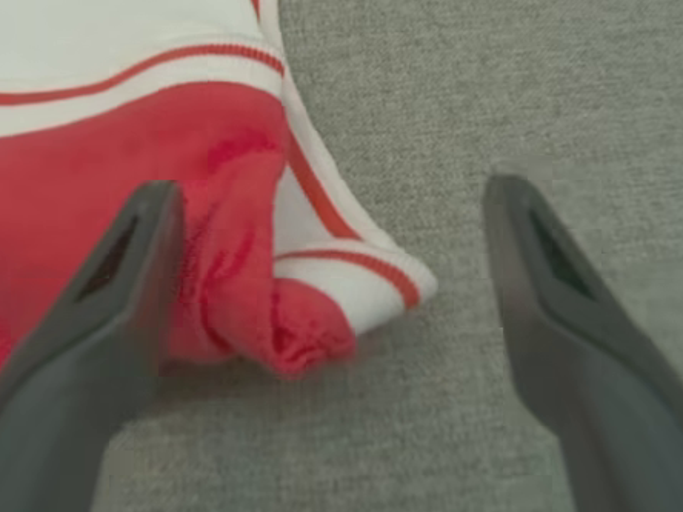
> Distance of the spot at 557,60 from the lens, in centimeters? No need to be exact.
The range from the camera to the spot at 557,60 is 16 centimeters.
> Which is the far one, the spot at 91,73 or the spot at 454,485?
In terms of distance to the camera, between the spot at 91,73 and the spot at 454,485 the larger belongs to the spot at 91,73.
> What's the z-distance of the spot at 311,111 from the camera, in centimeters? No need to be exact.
Measured from the camera, the spot at 311,111 is 15 centimeters away.
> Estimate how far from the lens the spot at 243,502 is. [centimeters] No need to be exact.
The spot at 243,502 appears at a camera distance of 12 centimeters.
